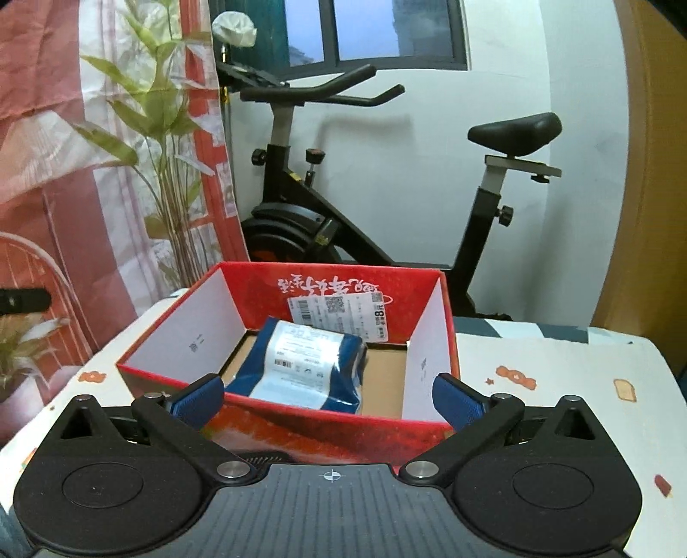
Question: How far is pixel [258, 259] from where the picture was taken? [millimetres] Return JSON.
Answer: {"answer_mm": 1018}

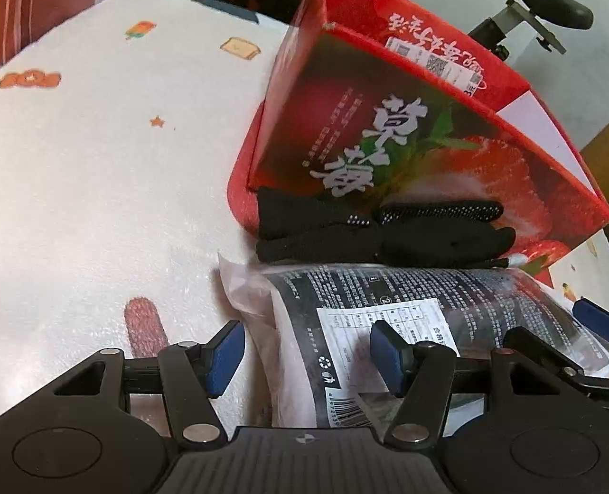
Question: How far is pixel [540, 231] from where the picture was taken? [millimetres] Return JSON.
Answer: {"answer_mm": 257}

